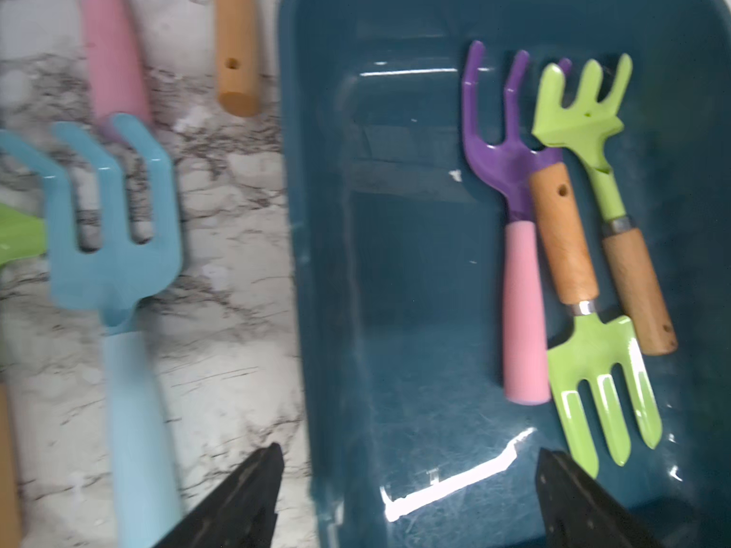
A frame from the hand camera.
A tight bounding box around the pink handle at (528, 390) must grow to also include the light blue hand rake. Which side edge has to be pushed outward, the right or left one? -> left
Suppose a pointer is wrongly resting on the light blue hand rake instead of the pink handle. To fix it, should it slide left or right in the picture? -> right
